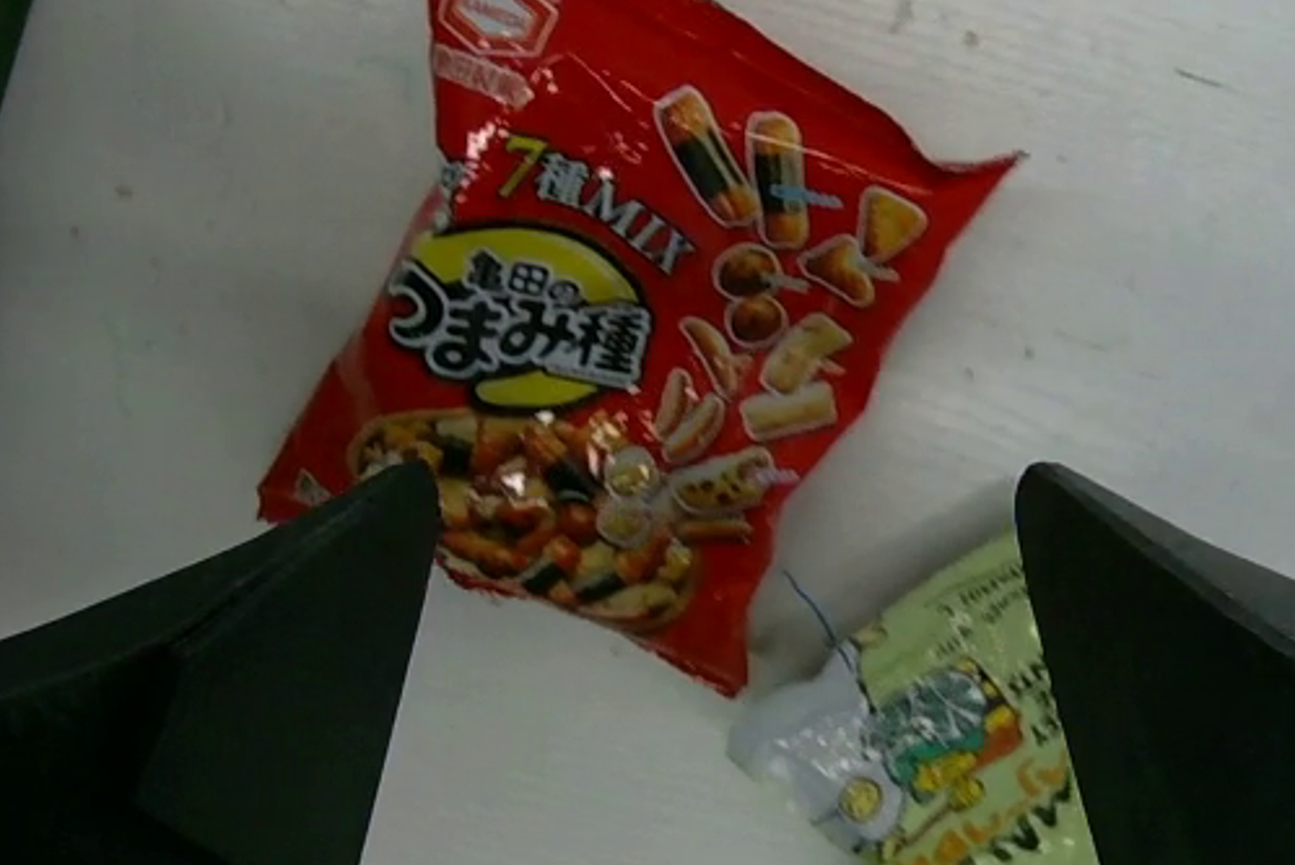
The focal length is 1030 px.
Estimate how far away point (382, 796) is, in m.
0.26
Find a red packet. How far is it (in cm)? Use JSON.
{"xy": [624, 416], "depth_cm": 19.3}
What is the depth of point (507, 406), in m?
0.19
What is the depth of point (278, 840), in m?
0.10
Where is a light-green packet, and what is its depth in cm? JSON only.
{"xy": [961, 767], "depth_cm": 23.3}
